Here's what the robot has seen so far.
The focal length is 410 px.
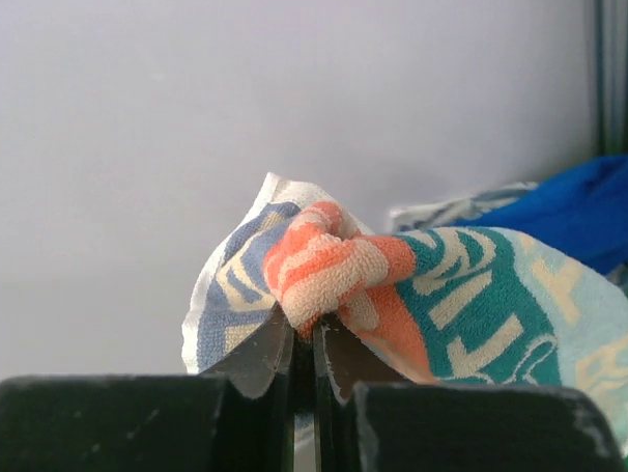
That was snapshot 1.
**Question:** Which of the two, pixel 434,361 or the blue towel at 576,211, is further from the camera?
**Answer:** the blue towel at 576,211

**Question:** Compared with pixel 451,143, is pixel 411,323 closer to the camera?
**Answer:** yes

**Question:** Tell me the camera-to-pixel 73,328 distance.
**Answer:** roughly 418 mm

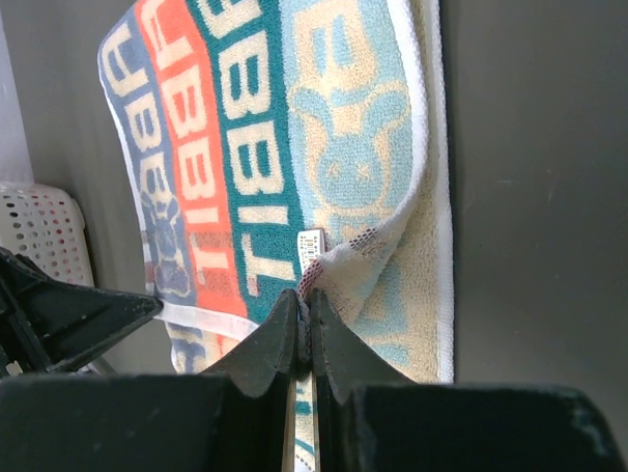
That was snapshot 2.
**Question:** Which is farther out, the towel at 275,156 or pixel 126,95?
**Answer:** pixel 126,95

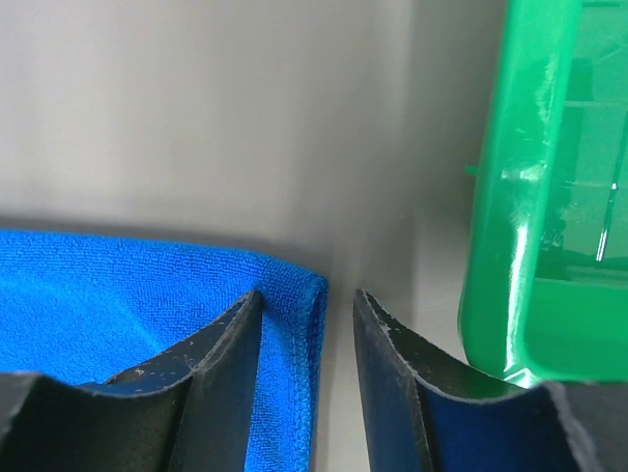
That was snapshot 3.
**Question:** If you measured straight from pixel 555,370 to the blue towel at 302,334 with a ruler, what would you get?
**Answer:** roughly 89 mm

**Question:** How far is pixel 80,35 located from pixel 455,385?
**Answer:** roughly 172 mm

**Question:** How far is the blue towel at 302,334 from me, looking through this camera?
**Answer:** roughly 153 mm

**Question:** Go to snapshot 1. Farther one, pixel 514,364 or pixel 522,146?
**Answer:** pixel 522,146

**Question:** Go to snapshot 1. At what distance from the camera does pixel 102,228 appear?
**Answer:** roughly 336 mm

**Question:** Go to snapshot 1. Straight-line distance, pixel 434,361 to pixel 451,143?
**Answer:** roughly 267 mm

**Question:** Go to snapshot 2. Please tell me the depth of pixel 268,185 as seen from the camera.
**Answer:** roughly 204 mm

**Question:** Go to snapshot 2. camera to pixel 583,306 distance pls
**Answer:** roughly 119 mm

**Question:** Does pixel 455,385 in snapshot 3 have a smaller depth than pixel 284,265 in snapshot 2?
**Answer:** yes

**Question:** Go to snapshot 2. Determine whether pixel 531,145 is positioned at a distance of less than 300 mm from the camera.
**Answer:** yes

